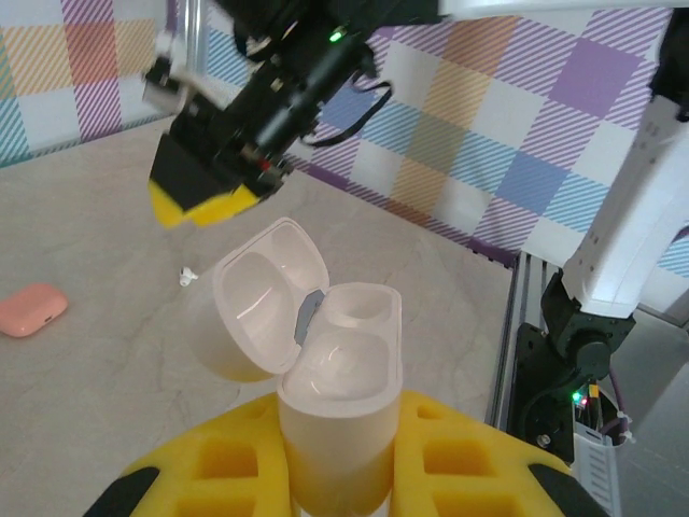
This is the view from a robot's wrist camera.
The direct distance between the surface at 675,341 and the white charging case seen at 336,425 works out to 81 cm.
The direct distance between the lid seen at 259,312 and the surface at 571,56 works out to 71 cm.
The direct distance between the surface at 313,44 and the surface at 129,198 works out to 41 cm.
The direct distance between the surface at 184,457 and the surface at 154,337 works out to 41 cm.
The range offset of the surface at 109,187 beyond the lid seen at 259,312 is 53 cm.
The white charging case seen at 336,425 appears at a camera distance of 6 cm.
